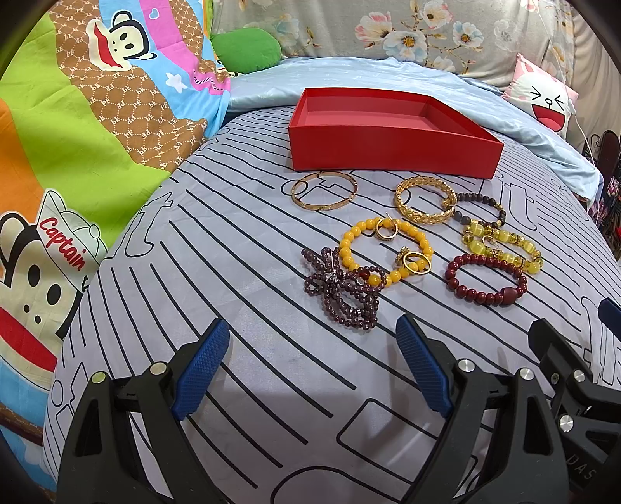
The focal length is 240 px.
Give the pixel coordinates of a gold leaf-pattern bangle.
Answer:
[425,202]

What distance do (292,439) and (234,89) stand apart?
0.644 metres

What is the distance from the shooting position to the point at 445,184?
0.193 metres

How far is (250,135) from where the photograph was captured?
1.065 ft

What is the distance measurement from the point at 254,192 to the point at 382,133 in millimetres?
135

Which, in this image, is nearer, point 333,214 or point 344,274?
point 344,274

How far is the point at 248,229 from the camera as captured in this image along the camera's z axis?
0.186 m

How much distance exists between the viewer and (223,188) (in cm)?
23.2

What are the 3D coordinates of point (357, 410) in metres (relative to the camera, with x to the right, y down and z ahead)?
(0.023, 0.078, 0.097)

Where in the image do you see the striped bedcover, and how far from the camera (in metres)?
(241,240), 0.179 metres

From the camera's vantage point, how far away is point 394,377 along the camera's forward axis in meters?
0.106

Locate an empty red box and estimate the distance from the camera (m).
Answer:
(392, 149), 0.211 m

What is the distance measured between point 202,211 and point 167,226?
0.037 metres

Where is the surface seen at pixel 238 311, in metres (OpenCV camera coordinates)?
(-0.045, 0.037, 0.140)

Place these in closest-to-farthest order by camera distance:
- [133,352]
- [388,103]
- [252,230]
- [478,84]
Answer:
[133,352] → [252,230] → [388,103] → [478,84]

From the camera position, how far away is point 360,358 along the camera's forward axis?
0.116 m

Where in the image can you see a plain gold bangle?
(324, 190)

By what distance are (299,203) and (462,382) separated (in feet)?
0.584

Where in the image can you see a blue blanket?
(504, 128)

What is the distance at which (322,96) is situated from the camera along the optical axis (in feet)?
1.205

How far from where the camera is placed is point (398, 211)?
19.2 cm

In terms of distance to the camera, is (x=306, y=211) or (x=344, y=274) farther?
(x=306, y=211)

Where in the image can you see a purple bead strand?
[342,289]
